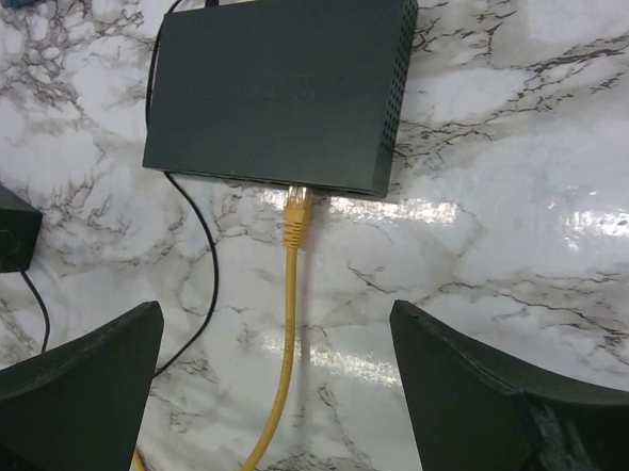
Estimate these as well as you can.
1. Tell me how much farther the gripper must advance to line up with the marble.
5.3 centimeters.
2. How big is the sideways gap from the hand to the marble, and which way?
10.3 centimeters to the right.
